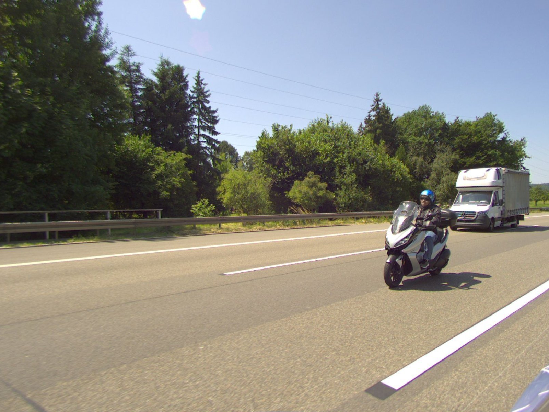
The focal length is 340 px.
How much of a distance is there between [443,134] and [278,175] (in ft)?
133

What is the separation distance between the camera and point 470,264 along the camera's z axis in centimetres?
797

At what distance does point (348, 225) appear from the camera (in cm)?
2093

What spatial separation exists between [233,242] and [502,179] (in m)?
14.4

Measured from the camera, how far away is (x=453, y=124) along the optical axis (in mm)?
54972

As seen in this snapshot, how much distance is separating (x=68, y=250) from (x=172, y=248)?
305 centimetres

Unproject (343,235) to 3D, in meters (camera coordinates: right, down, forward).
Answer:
(3.03, 1.25, 14.94)

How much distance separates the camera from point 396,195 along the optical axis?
33820 mm

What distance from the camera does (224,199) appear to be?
19576 mm

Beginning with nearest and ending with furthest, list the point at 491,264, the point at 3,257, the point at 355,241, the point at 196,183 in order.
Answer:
the point at 491,264 < the point at 3,257 < the point at 355,241 < the point at 196,183

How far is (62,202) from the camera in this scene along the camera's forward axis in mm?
16093

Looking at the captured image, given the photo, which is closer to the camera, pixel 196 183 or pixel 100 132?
pixel 100 132

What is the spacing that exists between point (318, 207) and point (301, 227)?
670cm

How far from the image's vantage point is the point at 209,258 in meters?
9.03

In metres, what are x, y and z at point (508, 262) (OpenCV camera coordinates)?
(5.70, 1.33, 8.22)

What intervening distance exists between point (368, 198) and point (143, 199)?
17558mm

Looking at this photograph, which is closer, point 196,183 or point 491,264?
point 491,264

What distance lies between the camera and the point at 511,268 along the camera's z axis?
7.52 m

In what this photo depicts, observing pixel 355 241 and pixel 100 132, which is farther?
pixel 100 132

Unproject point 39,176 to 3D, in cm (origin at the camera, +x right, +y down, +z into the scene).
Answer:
(-926, -113, 1359)

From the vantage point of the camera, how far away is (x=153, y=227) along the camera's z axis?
14.1 meters

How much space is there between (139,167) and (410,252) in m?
22.6

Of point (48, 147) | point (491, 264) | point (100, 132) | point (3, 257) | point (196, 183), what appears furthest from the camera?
point (196, 183)
